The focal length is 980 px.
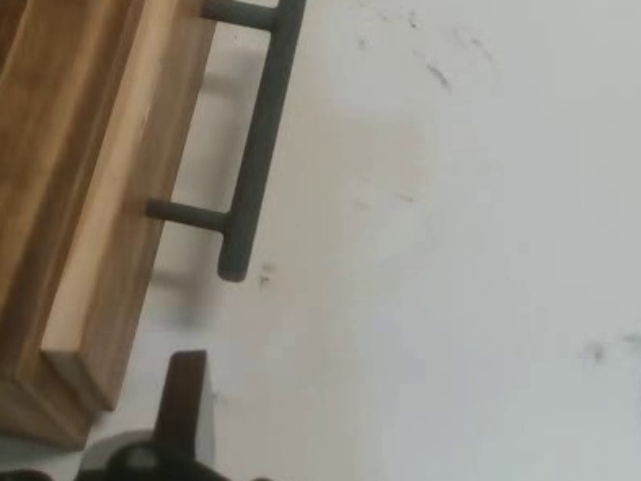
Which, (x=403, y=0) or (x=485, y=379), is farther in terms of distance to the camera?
(x=403, y=0)

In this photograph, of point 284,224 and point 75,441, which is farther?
point 284,224

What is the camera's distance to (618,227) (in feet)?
1.863

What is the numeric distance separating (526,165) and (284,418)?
0.669 feet

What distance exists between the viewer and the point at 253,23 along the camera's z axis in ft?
1.766

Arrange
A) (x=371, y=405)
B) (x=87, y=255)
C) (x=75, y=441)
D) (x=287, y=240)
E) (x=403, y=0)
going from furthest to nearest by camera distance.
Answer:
(x=403, y=0)
(x=287, y=240)
(x=371, y=405)
(x=75, y=441)
(x=87, y=255)

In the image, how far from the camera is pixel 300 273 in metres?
0.548

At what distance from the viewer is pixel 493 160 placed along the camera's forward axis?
1.907 feet

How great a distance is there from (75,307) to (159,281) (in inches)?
5.23

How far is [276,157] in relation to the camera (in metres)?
0.577

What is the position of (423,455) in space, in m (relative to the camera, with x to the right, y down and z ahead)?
(0.051, 0.109, 0.512)

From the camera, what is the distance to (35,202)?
41.2cm

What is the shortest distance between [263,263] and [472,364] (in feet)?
0.407

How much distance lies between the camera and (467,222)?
1.854 ft

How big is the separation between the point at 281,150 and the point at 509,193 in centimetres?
13.3

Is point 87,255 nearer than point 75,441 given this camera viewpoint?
Yes

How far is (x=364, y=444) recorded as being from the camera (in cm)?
51.2

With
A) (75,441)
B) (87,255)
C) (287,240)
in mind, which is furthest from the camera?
(287,240)

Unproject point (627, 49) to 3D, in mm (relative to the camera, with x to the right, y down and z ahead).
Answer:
(186, -117, 617)

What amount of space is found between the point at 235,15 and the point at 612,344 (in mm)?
268

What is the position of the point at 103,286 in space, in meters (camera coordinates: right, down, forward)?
(-0.096, 0.020, 0.431)

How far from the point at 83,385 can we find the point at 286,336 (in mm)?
124

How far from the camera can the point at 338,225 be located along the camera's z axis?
561mm
